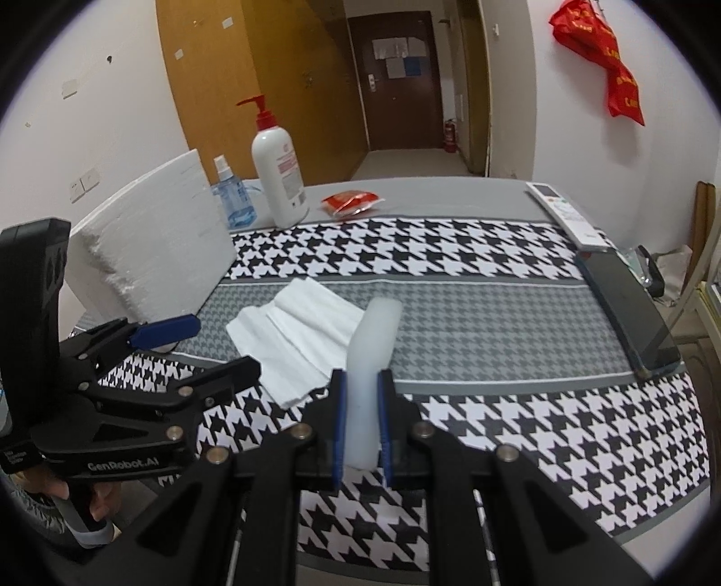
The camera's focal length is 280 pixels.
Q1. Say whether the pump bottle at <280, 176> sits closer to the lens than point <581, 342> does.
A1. No.

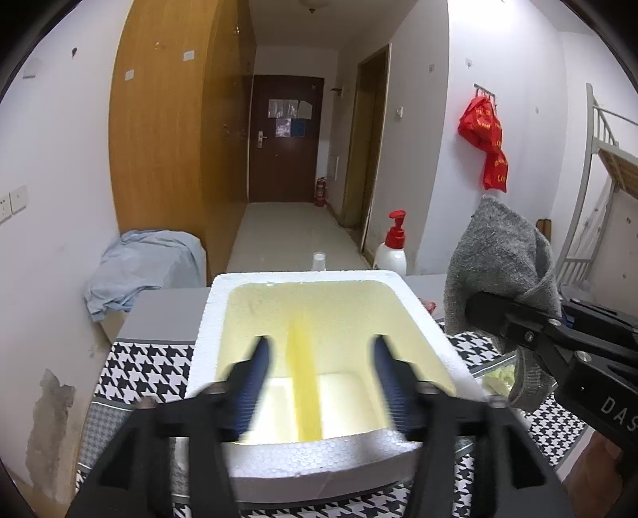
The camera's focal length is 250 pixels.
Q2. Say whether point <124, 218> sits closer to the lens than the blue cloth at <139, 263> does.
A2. No.

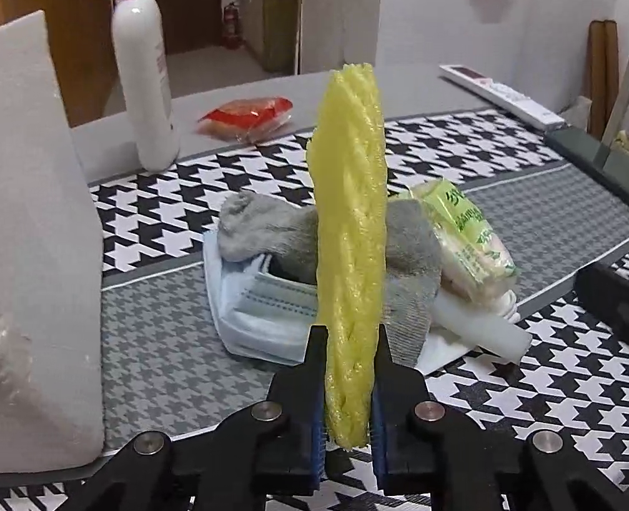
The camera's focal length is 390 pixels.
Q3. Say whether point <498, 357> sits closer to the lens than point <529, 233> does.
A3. Yes.

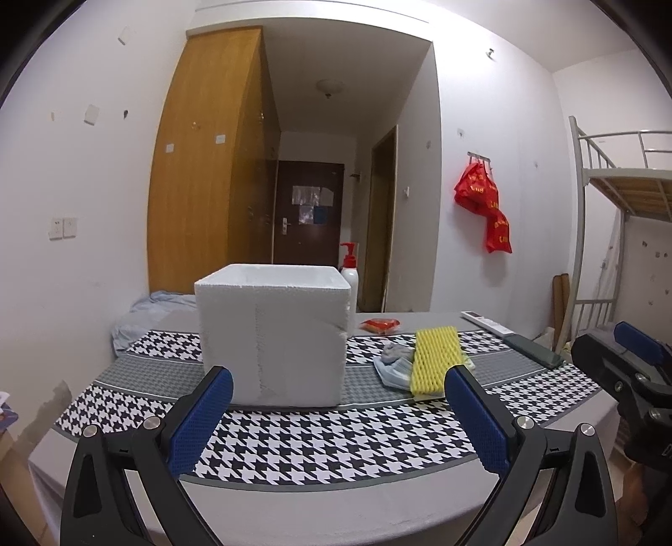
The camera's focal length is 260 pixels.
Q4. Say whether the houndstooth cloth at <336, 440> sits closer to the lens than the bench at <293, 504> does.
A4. No.

